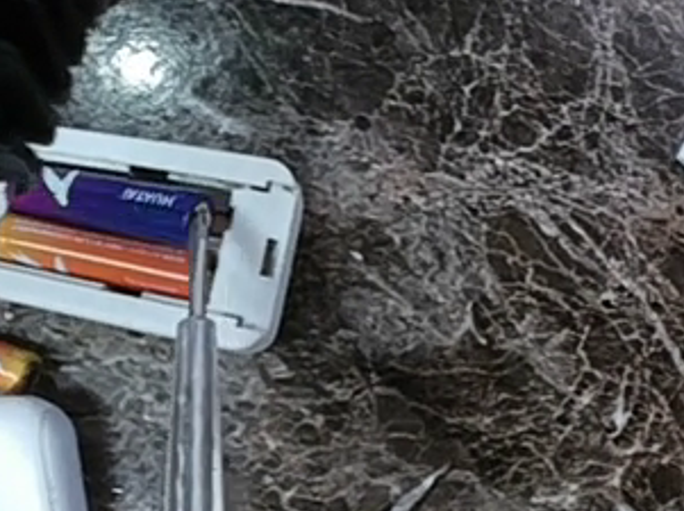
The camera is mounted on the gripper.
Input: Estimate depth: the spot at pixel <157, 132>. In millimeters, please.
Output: 163 millimeters
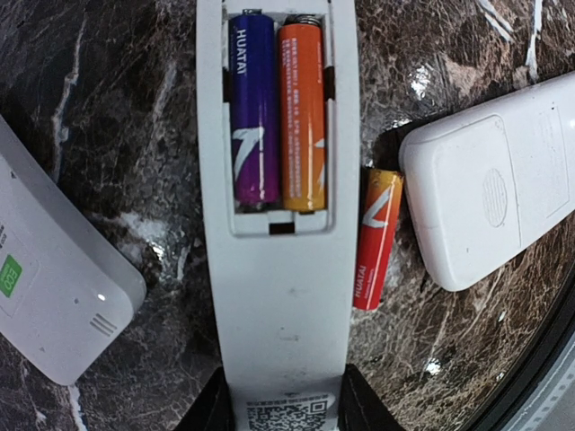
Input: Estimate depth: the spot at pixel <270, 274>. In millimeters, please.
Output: 71 millimeters
